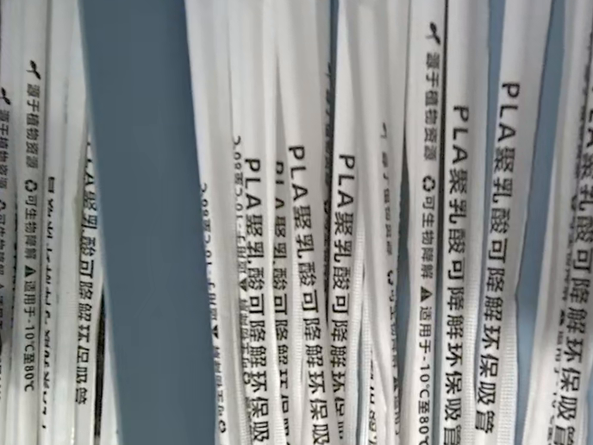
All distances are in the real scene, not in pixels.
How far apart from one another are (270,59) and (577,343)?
0.119 metres

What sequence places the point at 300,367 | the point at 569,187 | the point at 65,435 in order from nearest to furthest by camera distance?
the point at 569,187 < the point at 300,367 < the point at 65,435

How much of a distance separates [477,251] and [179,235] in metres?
0.091

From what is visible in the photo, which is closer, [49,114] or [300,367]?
[300,367]

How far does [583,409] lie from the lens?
0.472 ft

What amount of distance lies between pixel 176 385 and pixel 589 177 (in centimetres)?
13.4

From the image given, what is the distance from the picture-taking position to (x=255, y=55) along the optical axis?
190 millimetres

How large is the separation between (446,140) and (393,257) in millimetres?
35

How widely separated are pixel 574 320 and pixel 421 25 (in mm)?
86

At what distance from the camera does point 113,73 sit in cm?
17.9

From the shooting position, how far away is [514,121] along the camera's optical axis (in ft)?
0.509

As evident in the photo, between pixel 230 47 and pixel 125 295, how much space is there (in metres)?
0.077

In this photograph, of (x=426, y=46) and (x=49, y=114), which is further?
(x=49, y=114)

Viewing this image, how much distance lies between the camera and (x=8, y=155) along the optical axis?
0.249 m

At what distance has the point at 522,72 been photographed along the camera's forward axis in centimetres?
15.5

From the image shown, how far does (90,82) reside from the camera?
0.571 ft

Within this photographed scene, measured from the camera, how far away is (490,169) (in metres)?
0.162

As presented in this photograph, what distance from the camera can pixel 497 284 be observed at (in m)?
0.155

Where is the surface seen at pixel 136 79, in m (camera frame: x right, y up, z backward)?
(-0.043, 0.036, -0.184)

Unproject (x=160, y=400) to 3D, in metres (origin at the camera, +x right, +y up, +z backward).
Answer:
(-0.040, -0.052, -0.182)

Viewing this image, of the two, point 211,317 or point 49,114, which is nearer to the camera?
point 211,317

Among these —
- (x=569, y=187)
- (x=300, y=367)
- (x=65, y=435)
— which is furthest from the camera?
(x=65, y=435)

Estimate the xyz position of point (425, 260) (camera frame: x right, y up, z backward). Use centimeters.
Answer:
(3.8, -1.1, -16.4)
